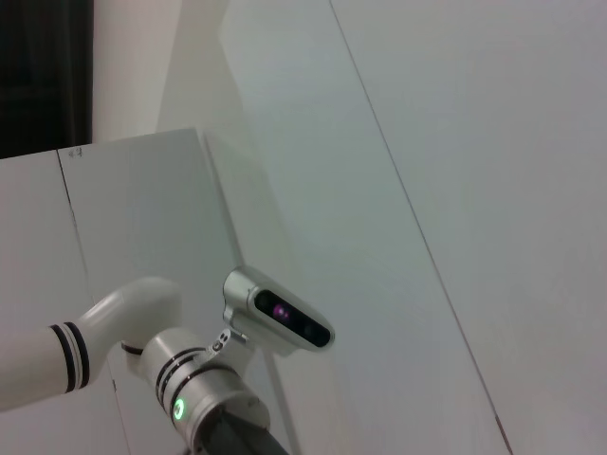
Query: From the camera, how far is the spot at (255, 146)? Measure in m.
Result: Roughly 1.117 metres.
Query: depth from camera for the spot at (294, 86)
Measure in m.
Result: Roughly 0.918 metres.
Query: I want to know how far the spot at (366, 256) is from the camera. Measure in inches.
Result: Roughly 32.0 inches.
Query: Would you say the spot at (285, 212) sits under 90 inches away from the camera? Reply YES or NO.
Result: YES.
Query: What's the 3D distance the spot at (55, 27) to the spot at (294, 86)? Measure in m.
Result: Roughly 2.491 metres.
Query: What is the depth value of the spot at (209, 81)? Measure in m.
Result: Roughly 1.309 metres.
